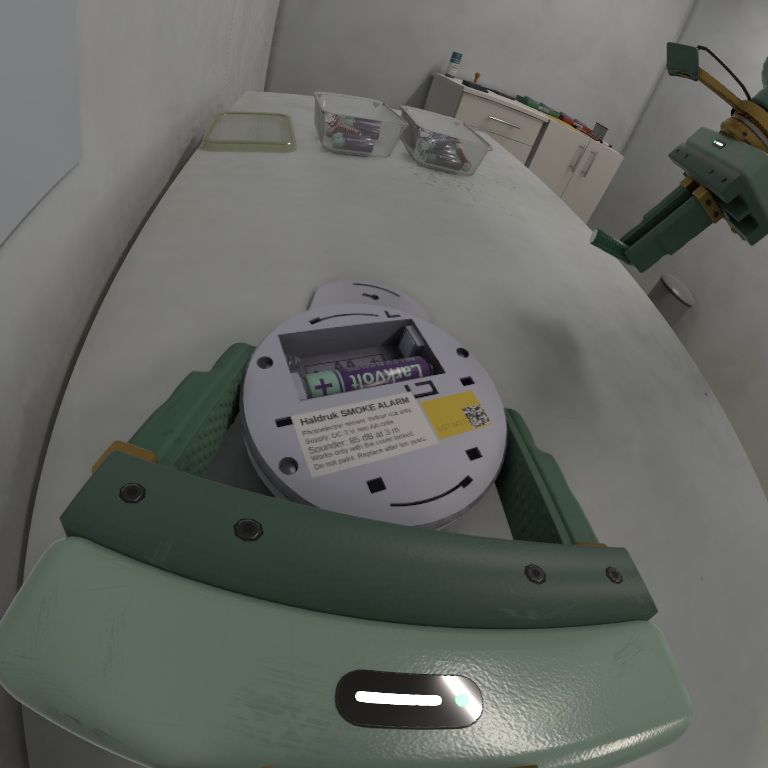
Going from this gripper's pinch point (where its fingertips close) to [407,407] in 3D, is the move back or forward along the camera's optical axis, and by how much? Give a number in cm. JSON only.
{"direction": "back", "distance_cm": 1.9}

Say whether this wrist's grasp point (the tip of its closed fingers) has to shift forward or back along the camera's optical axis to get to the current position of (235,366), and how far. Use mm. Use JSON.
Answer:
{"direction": "back", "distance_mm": 28}

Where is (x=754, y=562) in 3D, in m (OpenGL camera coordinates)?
(0.291, -0.140, -0.183)

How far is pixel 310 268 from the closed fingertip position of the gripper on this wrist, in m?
0.135

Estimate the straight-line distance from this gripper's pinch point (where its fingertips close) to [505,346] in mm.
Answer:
130

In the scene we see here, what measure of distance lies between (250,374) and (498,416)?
91mm

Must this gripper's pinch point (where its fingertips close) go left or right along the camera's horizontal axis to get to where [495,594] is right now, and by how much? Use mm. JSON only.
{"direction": "right", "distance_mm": 21}

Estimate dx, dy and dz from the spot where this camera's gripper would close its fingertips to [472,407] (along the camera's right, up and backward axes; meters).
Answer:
(0.036, -0.003, 0.011)

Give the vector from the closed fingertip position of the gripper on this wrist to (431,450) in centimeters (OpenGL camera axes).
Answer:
(1.9, -1.6, 2.7)

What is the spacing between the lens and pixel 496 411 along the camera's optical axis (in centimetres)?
14.3

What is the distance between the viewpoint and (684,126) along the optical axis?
151.2 centimetres

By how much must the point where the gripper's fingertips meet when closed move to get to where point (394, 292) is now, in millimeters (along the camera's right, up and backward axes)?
(10, 65, -94)

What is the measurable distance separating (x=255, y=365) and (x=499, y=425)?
0.296 ft

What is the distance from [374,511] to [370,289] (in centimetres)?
16.6

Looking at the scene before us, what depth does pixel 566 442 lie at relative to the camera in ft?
0.685

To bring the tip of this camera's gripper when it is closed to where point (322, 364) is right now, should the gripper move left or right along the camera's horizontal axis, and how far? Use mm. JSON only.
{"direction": "left", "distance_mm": 22}

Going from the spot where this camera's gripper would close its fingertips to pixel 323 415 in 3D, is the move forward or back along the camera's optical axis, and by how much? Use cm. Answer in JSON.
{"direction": "back", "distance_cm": 3.0}

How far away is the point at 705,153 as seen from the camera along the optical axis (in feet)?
0.581

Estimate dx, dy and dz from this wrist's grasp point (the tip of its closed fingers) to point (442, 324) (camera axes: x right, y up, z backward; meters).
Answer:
(0.040, 0.044, -0.092)

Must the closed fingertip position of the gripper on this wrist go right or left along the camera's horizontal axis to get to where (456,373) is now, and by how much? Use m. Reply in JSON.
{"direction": "right", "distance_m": 0.031}
